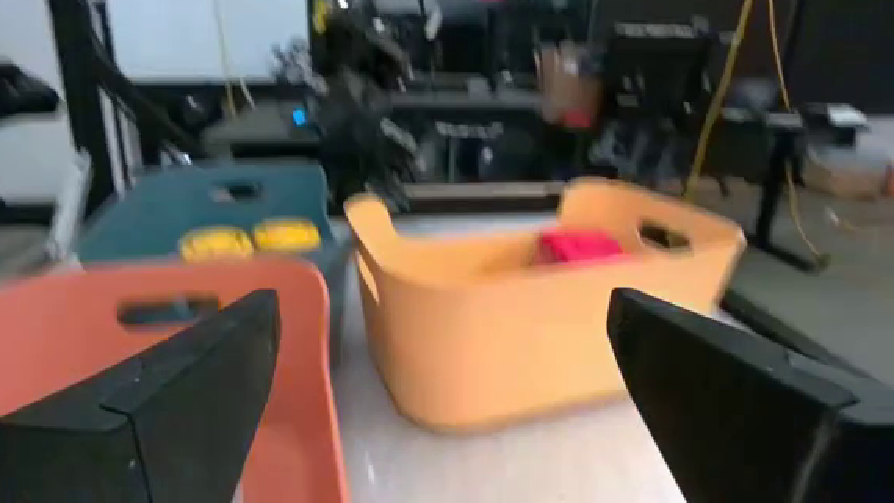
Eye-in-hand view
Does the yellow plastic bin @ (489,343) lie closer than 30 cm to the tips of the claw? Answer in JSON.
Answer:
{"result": true}
